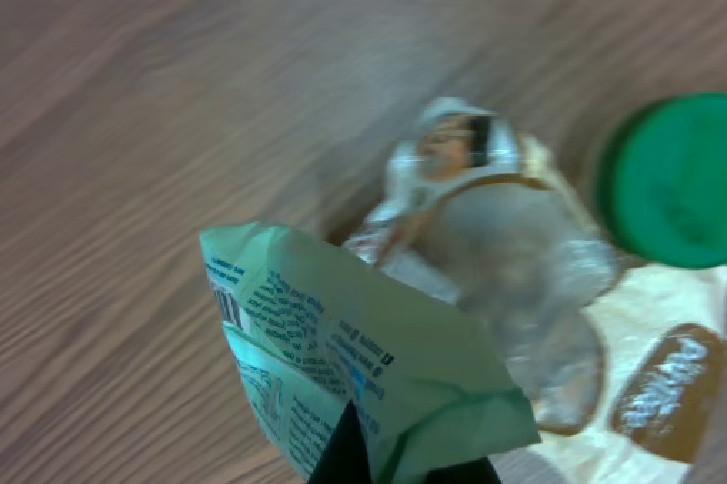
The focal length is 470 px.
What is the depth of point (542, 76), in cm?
24.3
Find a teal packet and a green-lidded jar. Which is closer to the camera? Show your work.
Teal packet: at (340, 336), depth ≈ 8.4 cm
Green-lidded jar: at (692, 164), depth ≈ 17.0 cm
Depths: 8.4 < 17.0
Closer to the camera: teal packet
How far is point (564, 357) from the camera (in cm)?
22.6
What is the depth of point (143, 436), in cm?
27.3
